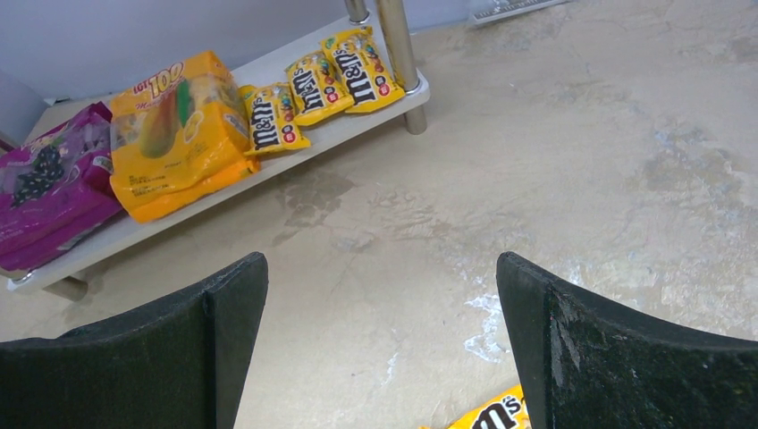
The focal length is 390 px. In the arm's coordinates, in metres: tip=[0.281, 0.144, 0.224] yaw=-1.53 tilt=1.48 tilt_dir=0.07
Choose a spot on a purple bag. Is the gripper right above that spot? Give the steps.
Purple bag: pixel (59, 201)
Where the gripper would land: (446, 375)
Offset right in the picture ≈ -0.343 m
Offset up in the picture ≈ 0.146 m
Picture right, in the arm's axes = (cos(yaw), sin(yaw)) = (cos(-1.53), sin(-1.53)) = (0.041, -0.999)
Picture up, in the arm's axes = (-sin(yaw), cos(yaw)) = (0.999, 0.041)
Move = offset right × picture right + offset up × picture up = -0.343 × (0.041, -0.999) + 0.146 × (0.999, 0.041) = (0.132, 0.349) m
New position = tip + move = (0.281, 0.144) + (0.132, 0.349) = (0.413, 0.493) m
Length of the move = √(0.132² + 0.349²) = 0.373 m
Lined up (within 0.02 m)? 0.373 ≥ 0.02, so no
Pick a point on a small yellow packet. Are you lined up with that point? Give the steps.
Small yellow packet: pixel (349, 48)
Where the gripper would land: (446, 375)
Offset right in the picture ≈ -0.071 m
Offset up in the picture ≈ 0.334 m
Picture right, in the arm's axes = (cos(yaw), sin(yaw)) = (cos(-1.53), sin(-1.53)) = (0.041, -0.999)
Picture up, in the arm's axes = (-sin(yaw), cos(yaw)) = (0.999, 0.041)
Move = offset right × picture right + offset up × picture up = -0.071 × (0.041, -0.999) + 0.334 × (0.999, 0.041) = (0.331, 0.085) m
New position = tip + move = (0.281, 0.144) + (0.331, 0.085) = (0.612, 0.229) m
Length of the move = √(0.331² + 0.085²) = 0.342 m
Lined up (within 0.02 m)? 0.342 ≥ 0.02, so no
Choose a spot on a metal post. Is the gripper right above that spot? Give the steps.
Metal post: pixel (393, 21)
Where the gripper would land: (446, 375)
Offset right in the picture ≈ -0.007 m
Offset up in the picture ≈ 0.272 m
Picture right, in the arm's axes = (cos(yaw), sin(yaw)) = (cos(-1.53), sin(-1.53)) = (0.041, -0.999)
Picture up, in the arm's axes = (-sin(yaw), cos(yaw)) = (0.999, 0.041)
Move = offset right × picture right + offset up × picture up = -0.007 × (0.041, -0.999) + 0.272 × (0.999, 0.041) = (0.271, 0.018) m
New position = tip + move = (0.281, 0.144) + (0.271, 0.018) = (0.552, 0.162) m
Length of the move = √(0.271² + 0.018²) = 0.272 m
Lined up (within 0.02 m)? 0.272 ≥ 0.02, so no
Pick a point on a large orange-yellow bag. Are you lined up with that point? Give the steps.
Large orange-yellow bag: pixel (180, 142)
Where the gripper would land: (446, 375)
Offset right in the picture ≈ -0.237 m
Offset up in the picture ≈ 0.209 m
Picture right, in the arm's axes = (cos(yaw), sin(yaw)) = (cos(-1.53), sin(-1.53)) = (0.041, -0.999)
Picture up, in the arm's axes = (-sin(yaw), cos(yaw)) = (0.999, 0.041)
Move = offset right × picture right + offset up × picture up = -0.237 × (0.041, -0.999) + 0.209 × (0.999, 0.041) = (0.199, 0.245) m
New position = tip + move = (0.281, 0.144) + (0.199, 0.245) = (0.480, 0.389) m
Length of the move = √(0.199² + 0.245²) = 0.316 m
Lined up (within 0.02 m)? 0.316 ≥ 0.02, so no
